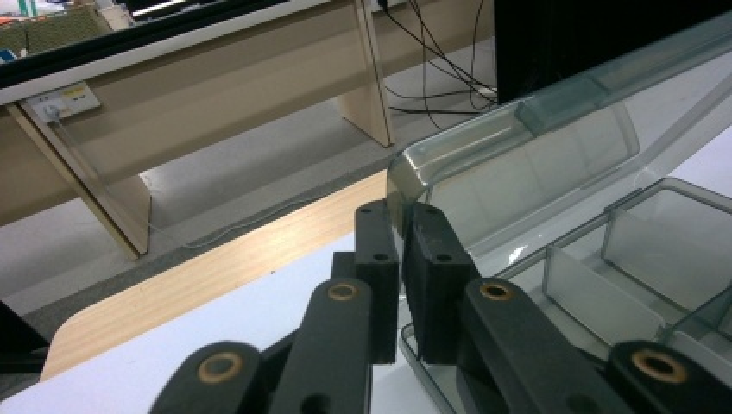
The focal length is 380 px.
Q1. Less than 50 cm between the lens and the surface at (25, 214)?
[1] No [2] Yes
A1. 1

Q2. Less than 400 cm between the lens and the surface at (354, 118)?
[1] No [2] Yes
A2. 2

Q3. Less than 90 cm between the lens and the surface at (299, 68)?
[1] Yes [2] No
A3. 2

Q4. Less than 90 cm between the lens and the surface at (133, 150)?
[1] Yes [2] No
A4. 2

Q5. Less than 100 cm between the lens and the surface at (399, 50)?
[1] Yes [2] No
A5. 2

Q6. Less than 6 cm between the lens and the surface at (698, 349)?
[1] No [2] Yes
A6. 1

